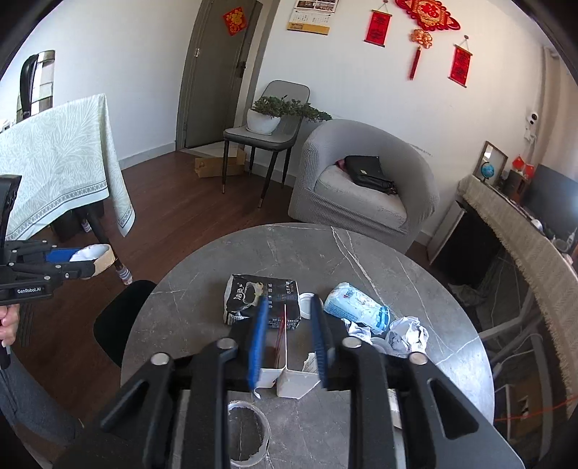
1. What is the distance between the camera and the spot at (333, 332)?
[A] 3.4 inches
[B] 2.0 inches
[A] 3.4 inches
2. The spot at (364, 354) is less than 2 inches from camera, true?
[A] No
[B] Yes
[A] No
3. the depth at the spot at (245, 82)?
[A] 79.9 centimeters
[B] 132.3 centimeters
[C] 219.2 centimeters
[C] 219.2 centimeters
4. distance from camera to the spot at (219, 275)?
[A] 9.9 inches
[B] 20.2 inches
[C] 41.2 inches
[A] 9.9 inches
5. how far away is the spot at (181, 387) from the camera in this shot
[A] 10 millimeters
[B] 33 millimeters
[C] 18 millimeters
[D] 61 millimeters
[D] 61 millimeters
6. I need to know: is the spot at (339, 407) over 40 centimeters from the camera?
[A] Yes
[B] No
[B] No
